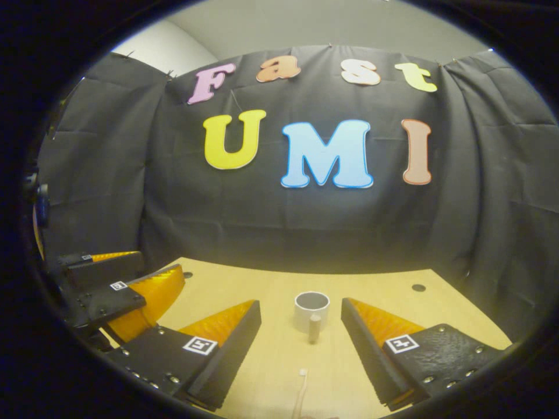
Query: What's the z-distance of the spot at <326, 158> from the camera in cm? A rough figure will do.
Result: 67 centimeters
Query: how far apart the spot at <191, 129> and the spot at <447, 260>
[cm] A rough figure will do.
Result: 143 centimeters
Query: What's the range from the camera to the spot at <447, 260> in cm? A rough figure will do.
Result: 56 centimeters
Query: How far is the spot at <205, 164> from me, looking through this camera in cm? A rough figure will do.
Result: 80 centimeters
